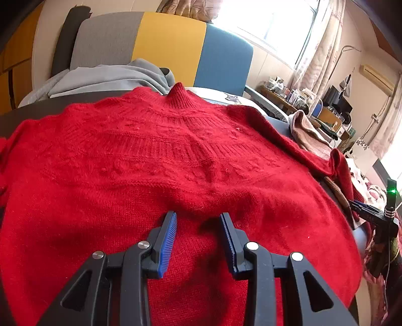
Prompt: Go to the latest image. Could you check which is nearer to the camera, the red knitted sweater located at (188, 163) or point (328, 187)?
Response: the red knitted sweater located at (188, 163)

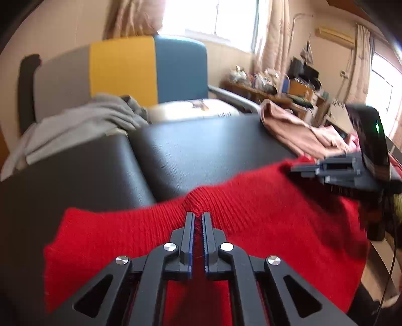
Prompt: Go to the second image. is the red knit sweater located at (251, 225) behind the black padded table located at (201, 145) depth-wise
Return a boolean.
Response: false

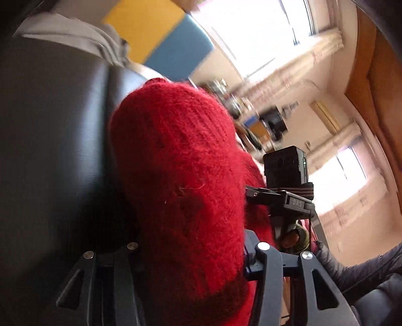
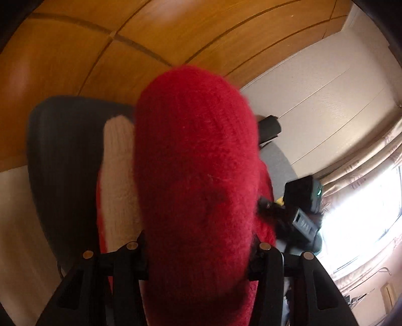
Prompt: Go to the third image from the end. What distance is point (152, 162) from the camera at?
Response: 274 millimetres

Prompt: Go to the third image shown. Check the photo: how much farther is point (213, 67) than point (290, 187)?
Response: 1030 millimetres

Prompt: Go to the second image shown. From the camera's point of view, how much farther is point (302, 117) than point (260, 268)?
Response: 1551 millimetres

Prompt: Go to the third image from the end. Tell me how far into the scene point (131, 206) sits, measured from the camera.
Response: 198 millimetres

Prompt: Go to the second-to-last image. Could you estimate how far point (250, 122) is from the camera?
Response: 2051 millimetres

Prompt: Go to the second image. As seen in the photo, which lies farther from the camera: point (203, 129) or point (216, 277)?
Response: point (203, 129)

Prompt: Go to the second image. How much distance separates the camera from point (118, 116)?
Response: 553 millimetres

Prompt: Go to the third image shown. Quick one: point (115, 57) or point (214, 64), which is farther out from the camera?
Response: point (214, 64)

